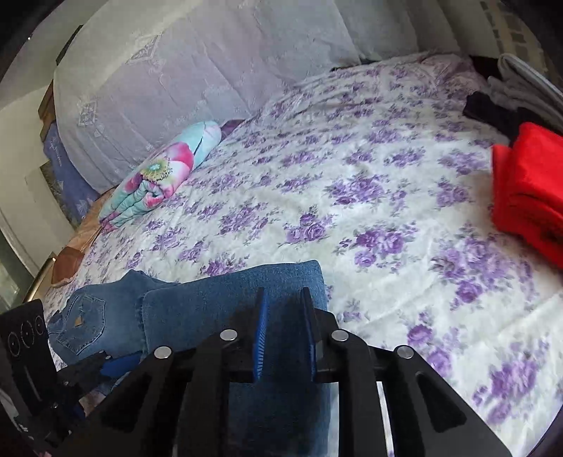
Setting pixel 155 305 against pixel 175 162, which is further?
pixel 175 162

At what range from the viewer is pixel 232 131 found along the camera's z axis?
2.460 feet

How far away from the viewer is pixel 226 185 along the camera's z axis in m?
0.411

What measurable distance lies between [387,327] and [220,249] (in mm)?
200

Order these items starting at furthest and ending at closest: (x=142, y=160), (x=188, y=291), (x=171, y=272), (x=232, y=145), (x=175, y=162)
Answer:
(x=142, y=160) → (x=232, y=145) → (x=175, y=162) → (x=171, y=272) → (x=188, y=291)

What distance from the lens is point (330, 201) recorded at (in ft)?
0.774

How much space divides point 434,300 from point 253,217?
0.734ft

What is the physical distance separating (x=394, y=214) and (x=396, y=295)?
0.090m

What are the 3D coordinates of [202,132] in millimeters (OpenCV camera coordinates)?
(-278, -376, 655)

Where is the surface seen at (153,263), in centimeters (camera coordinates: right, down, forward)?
(-20.4, 3.8, 29.9)

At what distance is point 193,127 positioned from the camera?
0.665 meters

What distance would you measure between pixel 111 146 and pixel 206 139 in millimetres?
602

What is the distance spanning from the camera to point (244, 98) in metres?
0.669

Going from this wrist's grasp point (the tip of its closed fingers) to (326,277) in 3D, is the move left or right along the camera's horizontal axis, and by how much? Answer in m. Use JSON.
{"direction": "right", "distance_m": 0.032}

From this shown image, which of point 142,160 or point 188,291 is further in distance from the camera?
point 142,160

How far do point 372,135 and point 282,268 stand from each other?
1.043 ft

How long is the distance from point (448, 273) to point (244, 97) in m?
0.817

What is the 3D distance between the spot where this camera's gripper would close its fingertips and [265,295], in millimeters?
16

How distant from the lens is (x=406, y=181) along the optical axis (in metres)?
0.215

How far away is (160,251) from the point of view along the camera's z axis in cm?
31.8

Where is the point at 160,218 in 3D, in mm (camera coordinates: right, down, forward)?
(-260, -45, 411)

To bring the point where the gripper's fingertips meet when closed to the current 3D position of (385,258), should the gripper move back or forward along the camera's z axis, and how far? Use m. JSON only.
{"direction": "forward", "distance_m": 0.023}

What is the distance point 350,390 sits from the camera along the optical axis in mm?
49

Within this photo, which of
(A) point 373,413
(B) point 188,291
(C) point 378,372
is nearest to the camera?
(A) point 373,413

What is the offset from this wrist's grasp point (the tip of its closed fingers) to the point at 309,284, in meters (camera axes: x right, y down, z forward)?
(0.016, -0.008, 0.006)

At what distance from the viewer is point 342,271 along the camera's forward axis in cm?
16.0

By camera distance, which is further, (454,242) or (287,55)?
(287,55)
